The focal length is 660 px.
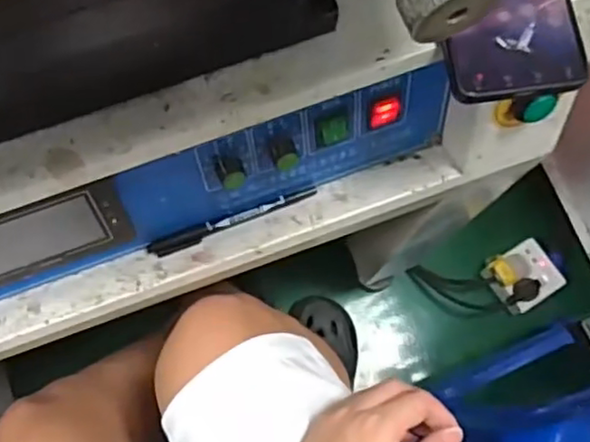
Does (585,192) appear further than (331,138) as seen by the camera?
Yes

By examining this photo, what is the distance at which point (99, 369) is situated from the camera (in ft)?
2.308

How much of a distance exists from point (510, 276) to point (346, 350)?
0.276m

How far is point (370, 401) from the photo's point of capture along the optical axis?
0.438 m

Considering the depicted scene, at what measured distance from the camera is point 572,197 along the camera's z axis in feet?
3.379

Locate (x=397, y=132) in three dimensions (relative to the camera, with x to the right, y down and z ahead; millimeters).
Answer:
(78, -68, 512)

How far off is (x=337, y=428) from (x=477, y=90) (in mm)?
226

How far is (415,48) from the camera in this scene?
1.300 ft

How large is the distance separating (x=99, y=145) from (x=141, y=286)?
15.2cm

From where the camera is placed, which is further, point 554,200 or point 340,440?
point 554,200

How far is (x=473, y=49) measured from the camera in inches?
15.21

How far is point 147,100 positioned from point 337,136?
0.155 m

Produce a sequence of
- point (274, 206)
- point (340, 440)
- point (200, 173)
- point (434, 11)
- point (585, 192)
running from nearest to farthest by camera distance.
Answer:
point (434, 11)
point (340, 440)
point (200, 173)
point (274, 206)
point (585, 192)

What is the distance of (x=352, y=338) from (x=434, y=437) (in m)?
0.578

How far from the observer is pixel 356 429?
416mm

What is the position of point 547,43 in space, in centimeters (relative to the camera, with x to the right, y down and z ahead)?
(14.4, -10.2, 39.2)

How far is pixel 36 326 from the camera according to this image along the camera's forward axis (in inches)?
18.64

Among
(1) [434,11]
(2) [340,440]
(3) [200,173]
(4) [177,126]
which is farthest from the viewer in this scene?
(3) [200,173]

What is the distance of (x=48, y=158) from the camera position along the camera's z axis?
364mm

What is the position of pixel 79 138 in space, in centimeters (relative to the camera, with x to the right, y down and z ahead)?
(-12.4, -4.8, 36.8)

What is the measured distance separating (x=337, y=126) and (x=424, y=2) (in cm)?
24.0

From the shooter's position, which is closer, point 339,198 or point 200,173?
point 200,173

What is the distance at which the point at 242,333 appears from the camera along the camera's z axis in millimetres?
509
